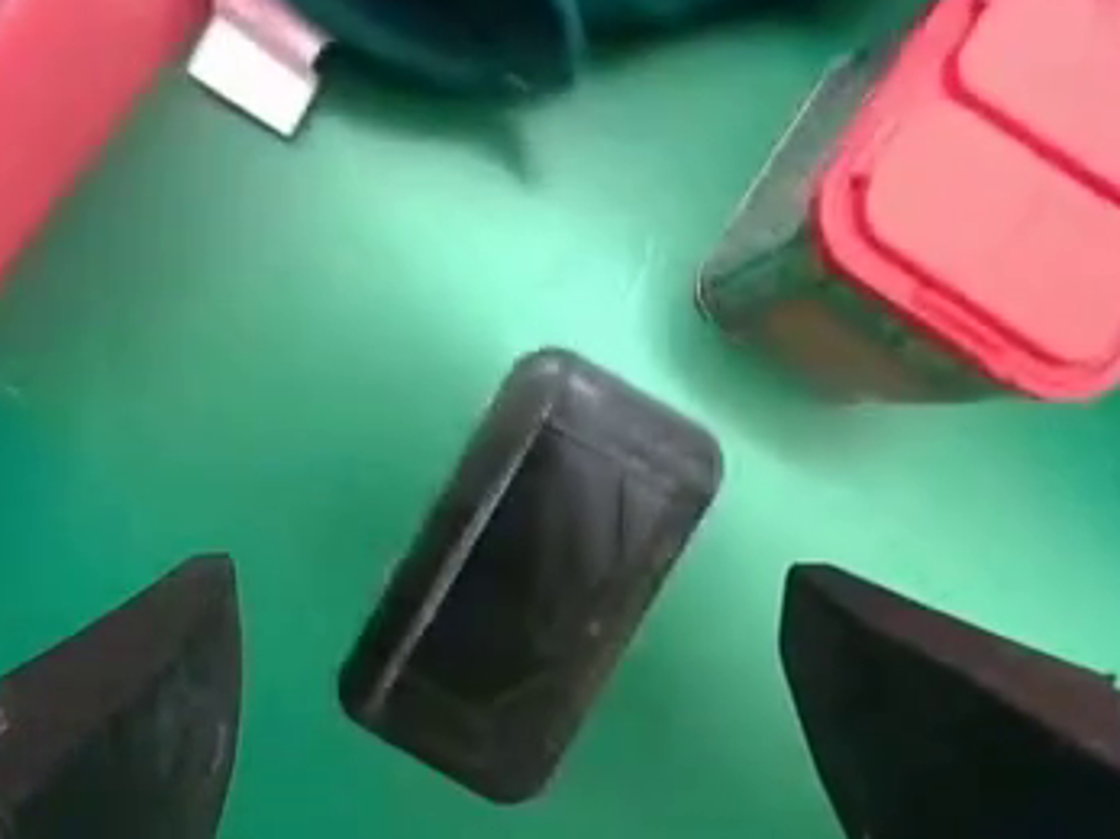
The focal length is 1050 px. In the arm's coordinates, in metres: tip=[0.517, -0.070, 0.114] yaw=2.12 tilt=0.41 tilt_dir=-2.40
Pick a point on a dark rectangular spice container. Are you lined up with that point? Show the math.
Dark rectangular spice container: pixel (530, 576)
Going straight down, the gripper lands at: (523, 571)
Gap right in the image ≈ 0.001 m
Gap up in the image ≈ -0.001 m
Image right, in the arm's axes = (cos(yaw), sin(yaw)) = (cos(2.12), sin(2.12)) = (-0.522, 0.853)
Image up, in the arm's axes = (-sin(yaw), cos(yaw)) = (-0.853, -0.522)
Move = gap right × image right + gap up × image up = 0.001 × (-0.522, 0.853) + (-0.001) × (-0.853, -0.522) = (0.000, 0.001) m
Target = tip + move = (0.517, -0.070) + (0.000, 0.001) = (0.517, -0.069) m
Distance to move = √(0.000² + 0.001²) = 0.001 m
Lined up (within 0.02 m)? 0.001 < 0.02, so yes
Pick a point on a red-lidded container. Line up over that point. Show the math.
Red-lidded container: pixel (1057, 111)
Going straight down, the gripper lands at: (523, 571)
Gap right in the image ≈ 0.068 m
Gap up in the image ≈ 0.060 m
Image right, in the arm's axes = (cos(yaw), sin(yaw)) = (cos(2.12), sin(2.12)) = (-0.522, 0.853)
Image up, in the arm's axes = (-sin(yaw), cos(yaw)) = (-0.853, -0.522)
Move = gap right × image right + gap up × image up = 0.068 × (-0.522, 0.853) + 0.060 × (-0.853, -0.522) = (-0.087, 0.027) m
Target = tip + move = (0.517, -0.070) + (-0.087, 0.027) = (0.430, -0.043) m
Distance to move = √((-0.087)² + 0.027²) = 0.091 m
Lined up already (within 0.02 m)? 0.091 ≥ 0.02, so no
